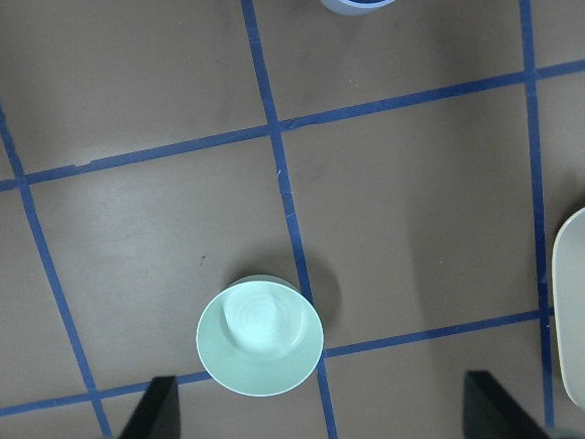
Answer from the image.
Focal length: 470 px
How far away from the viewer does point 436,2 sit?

Roughly 16.1 inches

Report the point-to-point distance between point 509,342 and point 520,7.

Roughly 12.9 inches

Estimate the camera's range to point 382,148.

Roughly 17.4 inches

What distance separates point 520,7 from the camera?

Roughly 16.2 inches

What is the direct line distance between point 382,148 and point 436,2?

Roughly 5.3 inches

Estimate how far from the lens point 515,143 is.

Roughly 17.5 inches

